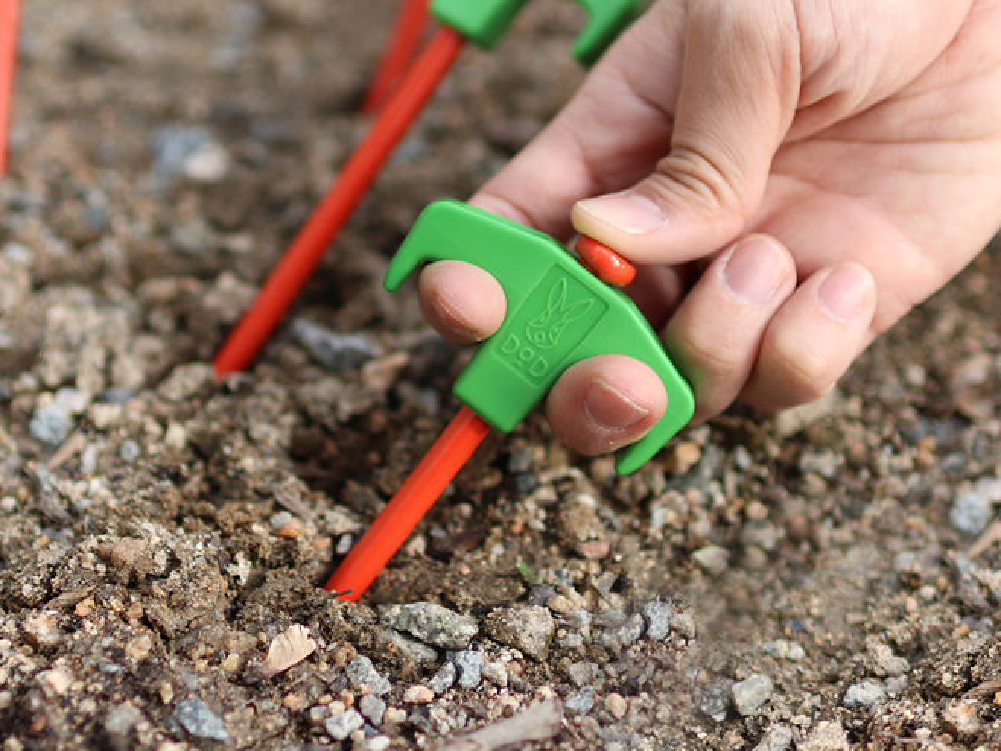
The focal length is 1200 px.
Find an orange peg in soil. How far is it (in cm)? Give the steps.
Pixel: (338, 204)
Edge pixels: (219, 377), (457, 31)
Size in pixels = √((457 − 219)² + (377 − 31)²) = 420 px
Real size ≈ 8.0 cm
Depth = focal length × real size ÷ size in pixels = 1200 × 8.0 ÷ 420 = 22.9 cm
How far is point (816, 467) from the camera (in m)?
0.207
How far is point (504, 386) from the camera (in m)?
0.181
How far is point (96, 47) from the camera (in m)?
0.287
